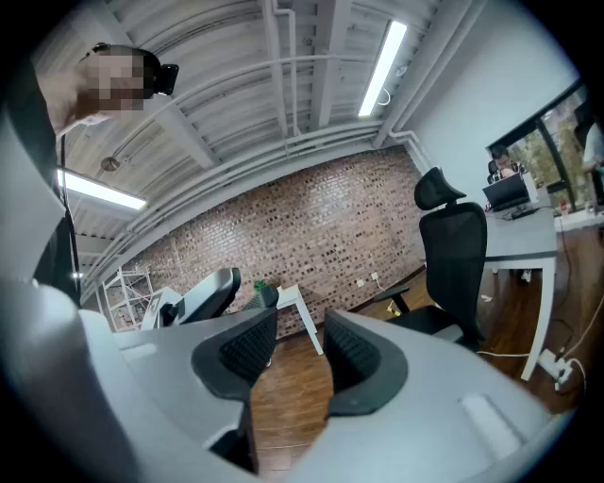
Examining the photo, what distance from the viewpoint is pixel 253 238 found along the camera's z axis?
8.603ft

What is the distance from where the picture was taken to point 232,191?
2671 millimetres

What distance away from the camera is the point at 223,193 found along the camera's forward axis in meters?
2.663

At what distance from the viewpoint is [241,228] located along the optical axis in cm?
264.3

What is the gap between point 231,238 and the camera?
261.8 centimetres

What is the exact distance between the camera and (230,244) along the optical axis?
2602 millimetres

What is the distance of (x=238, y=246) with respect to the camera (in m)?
2.600

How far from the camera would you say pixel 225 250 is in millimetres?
2587

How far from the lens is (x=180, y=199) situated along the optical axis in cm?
226.3
